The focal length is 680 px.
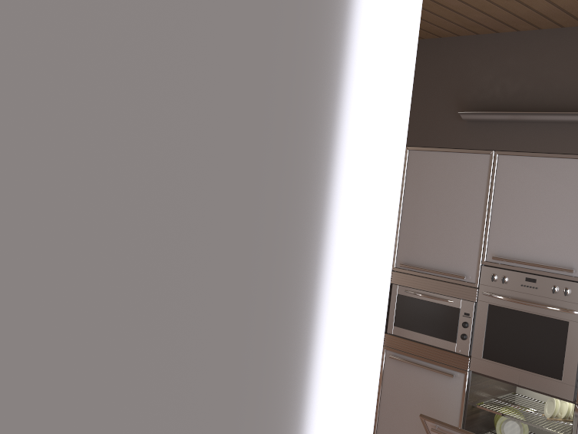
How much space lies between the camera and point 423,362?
13.1ft

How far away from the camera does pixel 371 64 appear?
0.74 metres

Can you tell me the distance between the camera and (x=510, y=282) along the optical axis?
3.60 meters

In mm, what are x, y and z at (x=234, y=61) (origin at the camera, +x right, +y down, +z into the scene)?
(-49, -140, 609)

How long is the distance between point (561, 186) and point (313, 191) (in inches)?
121

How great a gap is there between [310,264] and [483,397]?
11.5 ft

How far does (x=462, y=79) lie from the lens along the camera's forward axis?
3.87 metres

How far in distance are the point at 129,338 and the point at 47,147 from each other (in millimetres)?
170

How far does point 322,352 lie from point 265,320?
98 mm

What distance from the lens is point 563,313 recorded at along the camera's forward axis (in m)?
3.39

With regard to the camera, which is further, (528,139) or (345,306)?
(528,139)

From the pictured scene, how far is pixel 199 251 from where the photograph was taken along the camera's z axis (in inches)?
23.9

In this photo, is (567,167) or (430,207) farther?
(430,207)

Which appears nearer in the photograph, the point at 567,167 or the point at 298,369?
the point at 298,369

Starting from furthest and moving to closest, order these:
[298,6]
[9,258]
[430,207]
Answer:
[430,207]
[298,6]
[9,258]

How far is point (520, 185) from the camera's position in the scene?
3599 millimetres

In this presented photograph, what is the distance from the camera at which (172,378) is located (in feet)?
1.97

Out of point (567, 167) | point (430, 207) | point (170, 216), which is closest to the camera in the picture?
point (170, 216)

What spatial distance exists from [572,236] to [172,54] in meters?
3.22

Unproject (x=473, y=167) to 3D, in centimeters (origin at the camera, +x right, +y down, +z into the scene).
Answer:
(104, -28, 380)

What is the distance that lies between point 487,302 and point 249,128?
10.9 ft

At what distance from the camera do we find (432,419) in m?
3.40

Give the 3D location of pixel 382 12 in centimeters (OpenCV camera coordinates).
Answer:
(10, -23, 75)
